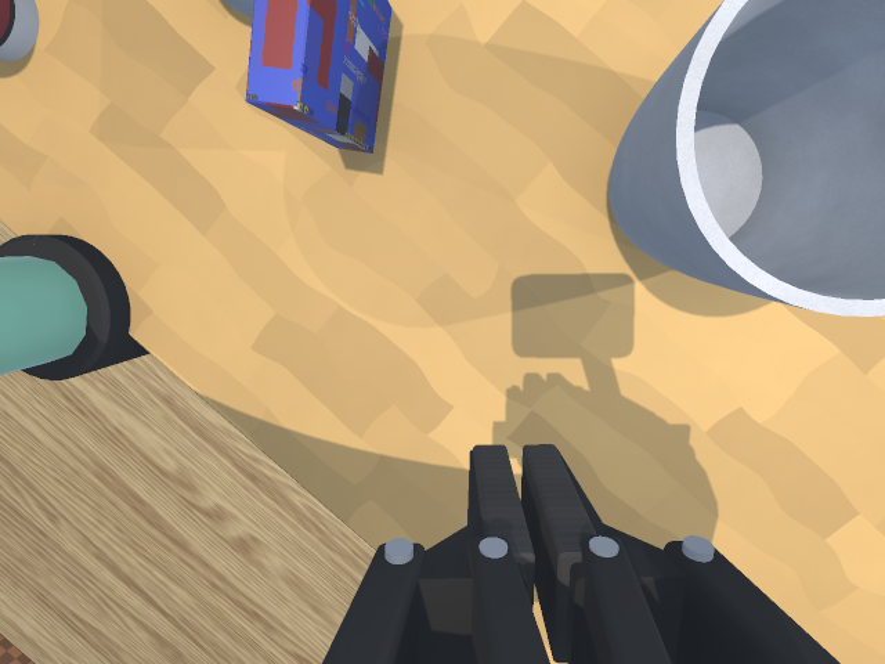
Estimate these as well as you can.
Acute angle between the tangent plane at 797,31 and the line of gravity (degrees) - 2 deg
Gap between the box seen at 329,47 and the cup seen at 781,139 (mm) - 121 mm
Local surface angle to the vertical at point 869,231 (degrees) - 1 deg
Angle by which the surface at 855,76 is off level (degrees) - 88 deg
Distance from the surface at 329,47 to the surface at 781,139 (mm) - 208 mm
